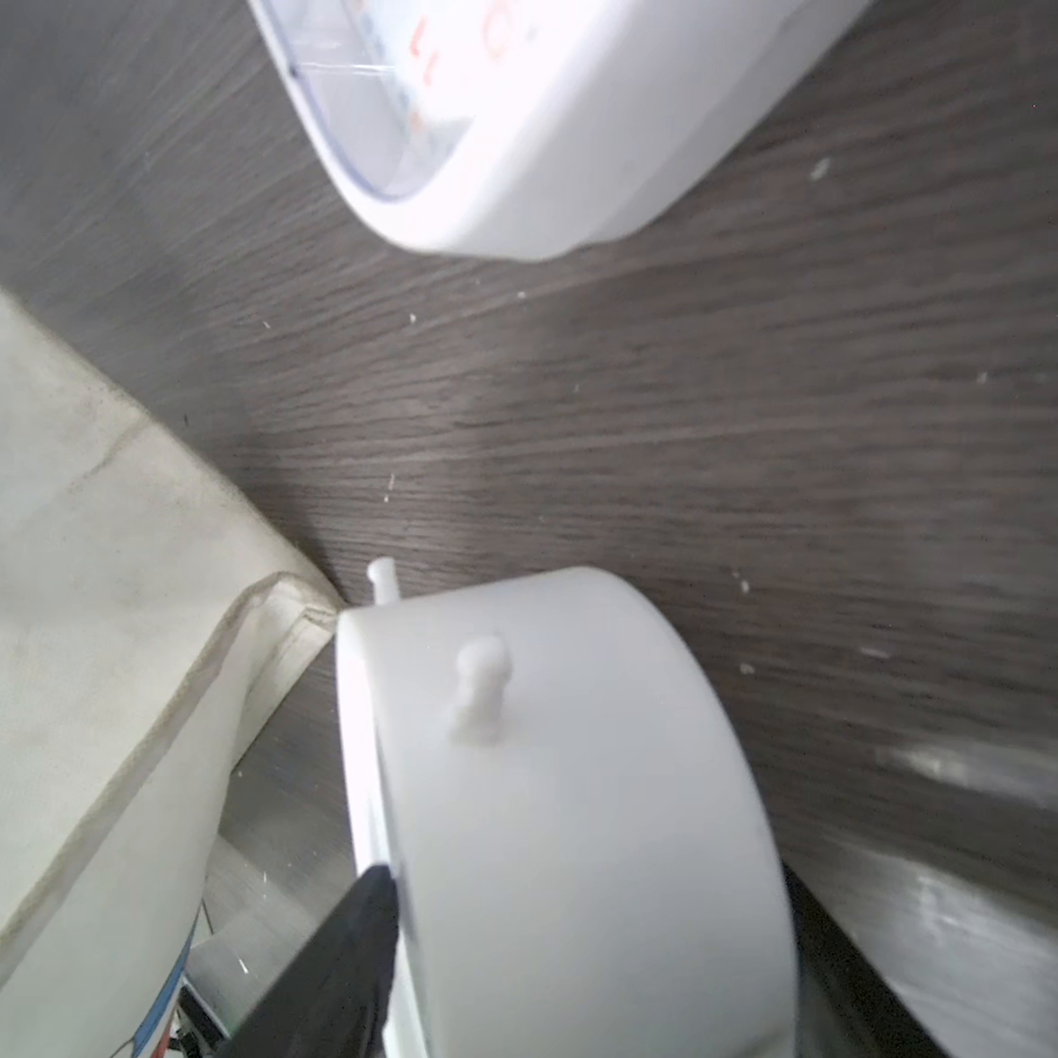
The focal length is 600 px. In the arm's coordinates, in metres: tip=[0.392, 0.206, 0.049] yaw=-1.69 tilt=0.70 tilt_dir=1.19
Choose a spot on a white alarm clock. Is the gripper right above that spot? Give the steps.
White alarm clock: pixel (512, 128)
Where the gripper would land: (699, 779)
Gap right in the image ≈ 0.001 m
Gap up in the image ≈ 0.094 m
Image right, in the arm's axes = (cos(yaw), sin(yaw)) = (cos(-1.69), sin(-1.69)) = (-0.119, -0.993)
Image up, in the arm's axes = (-sin(yaw), cos(yaw)) = (0.993, -0.119)
Move = gap right × image right + gap up × image up = 0.001 × (-0.119, -0.993) + 0.094 × (0.993, -0.119) = (0.093, -0.012) m
New position = tip + move = (0.392, 0.206) + (0.093, -0.012) = (0.485, 0.194) m
Distance to move = √(0.093² + (-0.012)²) = 0.094 m
Lined up (within 0.02 m)? 0.094 ≥ 0.02, so no
